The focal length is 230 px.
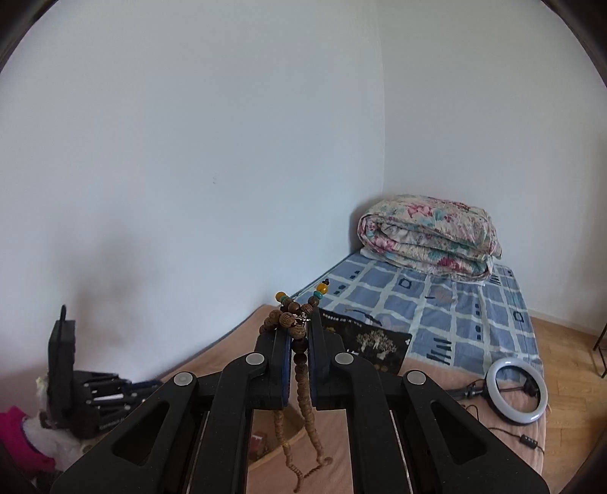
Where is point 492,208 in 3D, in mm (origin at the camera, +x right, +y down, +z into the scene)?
(1221, -279, 1072)

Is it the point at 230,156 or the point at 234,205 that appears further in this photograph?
the point at 234,205

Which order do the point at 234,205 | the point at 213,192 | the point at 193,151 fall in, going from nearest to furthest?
1. the point at 193,151
2. the point at 213,192
3. the point at 234,205

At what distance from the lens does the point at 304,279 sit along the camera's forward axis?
0.940 metres

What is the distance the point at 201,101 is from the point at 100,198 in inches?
11.81

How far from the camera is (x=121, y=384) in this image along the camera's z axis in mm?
190

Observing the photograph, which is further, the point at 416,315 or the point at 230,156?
the point at 416,315

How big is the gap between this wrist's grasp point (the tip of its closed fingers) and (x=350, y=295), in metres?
0.787

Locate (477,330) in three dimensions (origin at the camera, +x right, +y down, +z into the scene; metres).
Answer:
(0.638, 0.277, 0.622)

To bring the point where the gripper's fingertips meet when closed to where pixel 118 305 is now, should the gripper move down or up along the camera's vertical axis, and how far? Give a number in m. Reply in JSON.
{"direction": "down", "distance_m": 0.075}

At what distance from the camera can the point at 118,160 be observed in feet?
1.037

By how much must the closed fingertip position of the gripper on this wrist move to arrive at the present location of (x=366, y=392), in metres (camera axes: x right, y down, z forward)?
(0.019, 0.005, -0.070)

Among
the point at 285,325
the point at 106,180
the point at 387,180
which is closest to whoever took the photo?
the point at 285,325

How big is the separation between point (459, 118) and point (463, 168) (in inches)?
13.00

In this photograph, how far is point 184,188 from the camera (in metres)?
0.454

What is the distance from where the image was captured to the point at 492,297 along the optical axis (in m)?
0.786

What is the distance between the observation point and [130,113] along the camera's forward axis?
0.300 m

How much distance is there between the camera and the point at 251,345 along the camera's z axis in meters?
0.610

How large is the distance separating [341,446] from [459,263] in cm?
95.1

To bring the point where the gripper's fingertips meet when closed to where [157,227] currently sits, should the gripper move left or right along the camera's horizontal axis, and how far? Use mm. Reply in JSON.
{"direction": "left", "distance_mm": 296}

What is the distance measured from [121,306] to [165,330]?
0.137 m

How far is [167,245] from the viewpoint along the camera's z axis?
45.4cm

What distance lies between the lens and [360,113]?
101.5 cm

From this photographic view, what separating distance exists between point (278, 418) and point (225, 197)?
514mm

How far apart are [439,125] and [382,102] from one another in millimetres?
402

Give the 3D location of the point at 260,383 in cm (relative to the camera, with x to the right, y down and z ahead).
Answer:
(-1.3, 4.4, 6.9)
